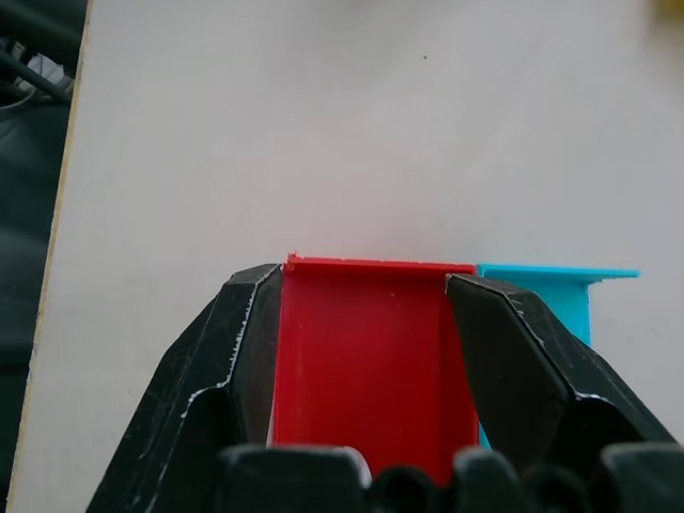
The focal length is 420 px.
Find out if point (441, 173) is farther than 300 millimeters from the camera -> no
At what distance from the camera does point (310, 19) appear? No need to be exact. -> roughly 19 centimeters
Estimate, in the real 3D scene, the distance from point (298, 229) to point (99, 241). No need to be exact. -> roughly 8 centimeters
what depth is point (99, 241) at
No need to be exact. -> roughly 17 centimeters
